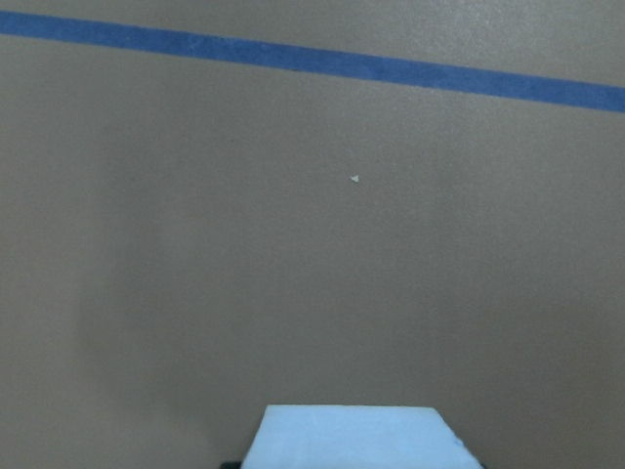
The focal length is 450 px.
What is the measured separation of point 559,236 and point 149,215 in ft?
0.52

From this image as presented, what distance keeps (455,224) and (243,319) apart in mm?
89

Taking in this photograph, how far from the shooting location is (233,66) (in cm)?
17.9

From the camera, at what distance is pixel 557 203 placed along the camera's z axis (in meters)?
0.17

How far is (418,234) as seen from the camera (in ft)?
0.56

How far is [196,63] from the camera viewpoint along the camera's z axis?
0.18m

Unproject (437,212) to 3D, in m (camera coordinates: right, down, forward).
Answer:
(0.048, -0.008, 0.172)

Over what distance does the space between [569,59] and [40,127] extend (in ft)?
0.69

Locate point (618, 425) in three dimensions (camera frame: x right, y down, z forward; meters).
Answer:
(0.113, 0.071, 0.165)

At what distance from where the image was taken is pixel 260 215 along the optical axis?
0.17 m

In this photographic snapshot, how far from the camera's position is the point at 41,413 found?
17.2 centimetres

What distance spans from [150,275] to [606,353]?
174 mm

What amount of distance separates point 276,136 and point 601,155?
0.409ft

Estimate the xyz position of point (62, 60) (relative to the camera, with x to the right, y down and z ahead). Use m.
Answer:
(-0.101, -0.070, 0.181)

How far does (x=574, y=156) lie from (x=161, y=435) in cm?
18.9

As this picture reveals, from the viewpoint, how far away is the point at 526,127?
0.17 metres

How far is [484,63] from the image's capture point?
0.18m

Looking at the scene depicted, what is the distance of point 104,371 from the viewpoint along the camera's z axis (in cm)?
17.2
